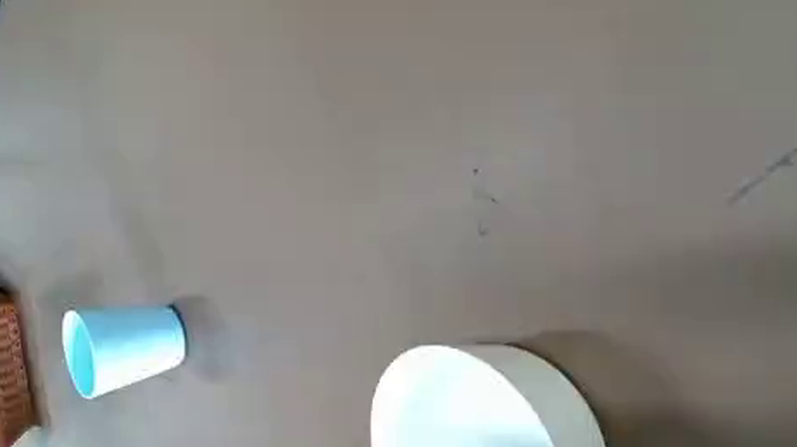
The estimated length of the cup seen at (121, 346) is 101 mm.
The cup seen at (121, 346) has a width of 65 mm.
